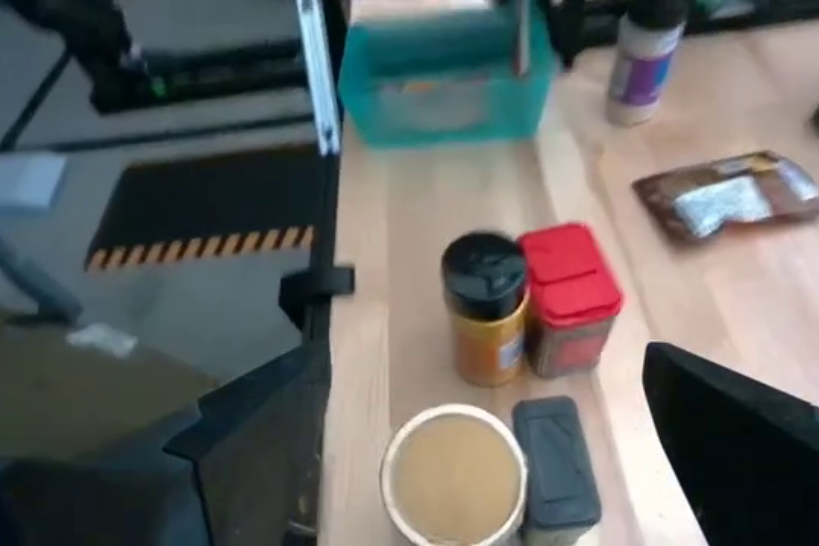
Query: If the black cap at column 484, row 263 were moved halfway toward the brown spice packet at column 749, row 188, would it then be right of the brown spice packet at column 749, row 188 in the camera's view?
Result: no
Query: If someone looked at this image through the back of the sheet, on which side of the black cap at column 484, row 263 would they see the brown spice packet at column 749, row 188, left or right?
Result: left
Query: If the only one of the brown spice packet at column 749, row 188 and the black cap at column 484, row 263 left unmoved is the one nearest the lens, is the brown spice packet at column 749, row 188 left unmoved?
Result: no
